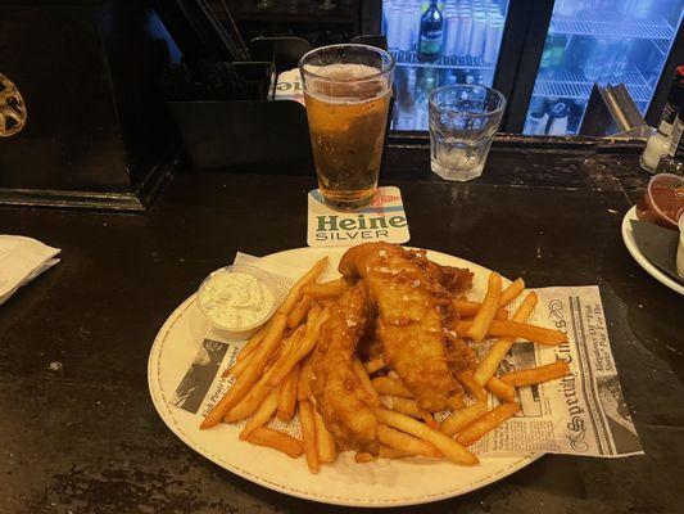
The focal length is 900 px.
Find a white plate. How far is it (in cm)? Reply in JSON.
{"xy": [286, 468], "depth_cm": 59.2}
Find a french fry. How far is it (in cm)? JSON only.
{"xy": [279, 368], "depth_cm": 64.3}
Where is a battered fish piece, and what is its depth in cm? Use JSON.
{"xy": [415, 318], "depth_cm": 62.1}
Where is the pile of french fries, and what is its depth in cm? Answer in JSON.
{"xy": [395, 406], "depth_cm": 62.1}
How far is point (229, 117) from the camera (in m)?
0.847
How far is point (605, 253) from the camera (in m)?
0.794
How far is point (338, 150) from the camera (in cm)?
79.8
